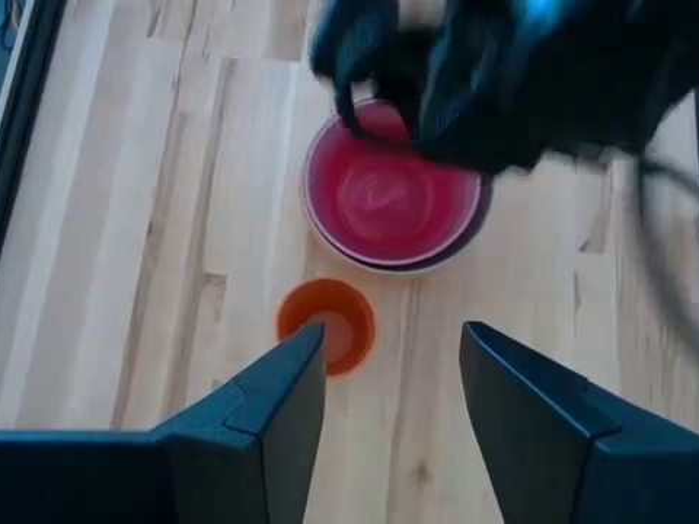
Query: what sideways move puts the gripper in line with the orange cup at pixel x=324, y=300 in cm? Digits only. Positive means right.
Result: -3.0
Query: Compute the distance along the gripper's forward axis from the finger tips to the orange cup at pixel x=324, y=300. [cm] Digits only.
Result: 26.4
